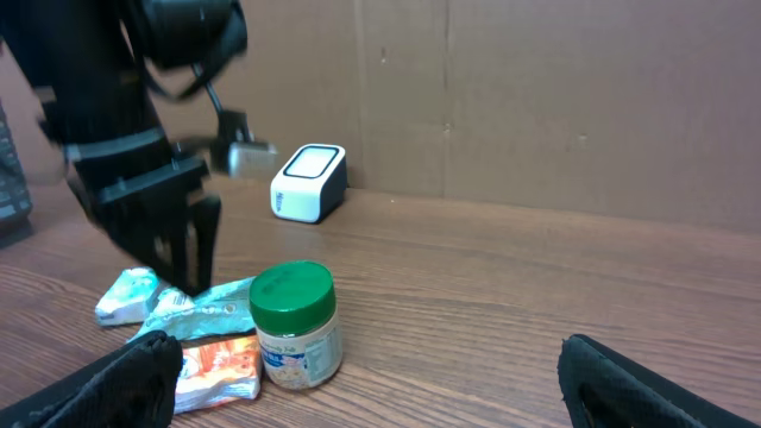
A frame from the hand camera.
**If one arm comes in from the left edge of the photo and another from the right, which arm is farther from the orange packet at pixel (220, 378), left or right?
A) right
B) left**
A

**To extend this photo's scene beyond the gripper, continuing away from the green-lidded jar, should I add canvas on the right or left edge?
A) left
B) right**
B

